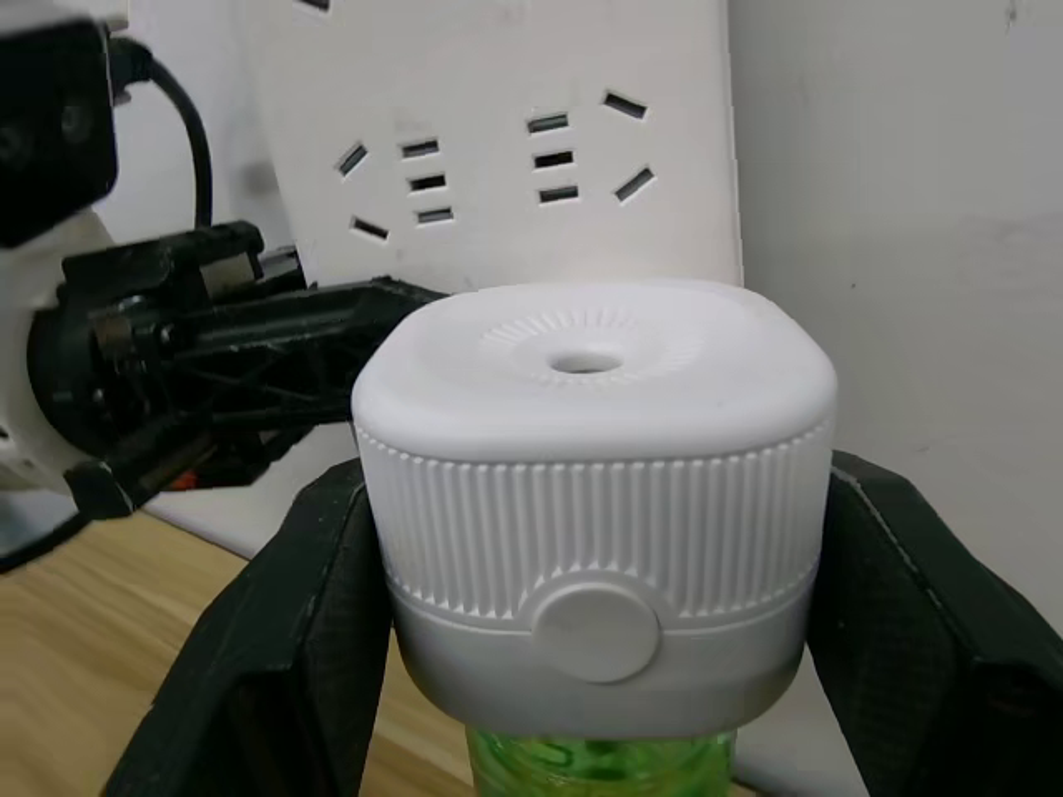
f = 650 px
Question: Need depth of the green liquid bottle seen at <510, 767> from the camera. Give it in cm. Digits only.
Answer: 8

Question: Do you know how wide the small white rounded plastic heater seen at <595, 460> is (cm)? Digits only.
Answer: 5

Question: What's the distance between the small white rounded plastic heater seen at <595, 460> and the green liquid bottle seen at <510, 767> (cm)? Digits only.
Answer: 5

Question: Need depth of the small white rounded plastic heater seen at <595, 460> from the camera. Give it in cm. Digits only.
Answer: 6

